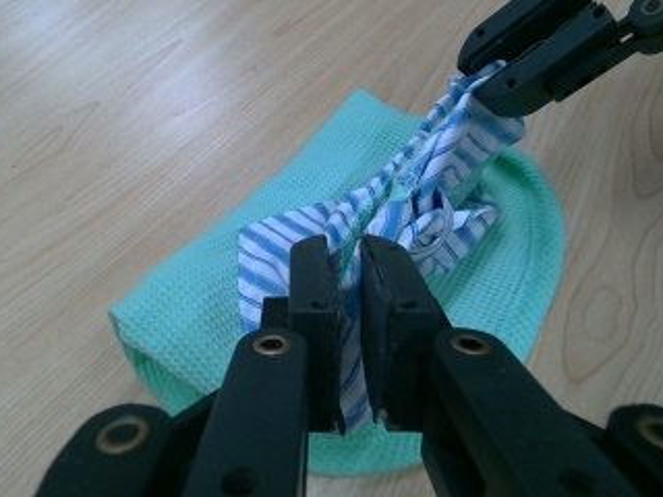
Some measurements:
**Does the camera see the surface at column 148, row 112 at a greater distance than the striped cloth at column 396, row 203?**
yes

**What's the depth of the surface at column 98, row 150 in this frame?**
roughly 0.231 m

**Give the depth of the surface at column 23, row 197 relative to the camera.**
roughly 0.214 m

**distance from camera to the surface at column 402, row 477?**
roughly 0.145 m

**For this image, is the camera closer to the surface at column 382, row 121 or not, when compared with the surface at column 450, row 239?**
no

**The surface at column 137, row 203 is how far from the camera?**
roughly 0.211 m

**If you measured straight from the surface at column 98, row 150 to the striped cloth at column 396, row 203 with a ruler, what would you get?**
roughly 0.175 m

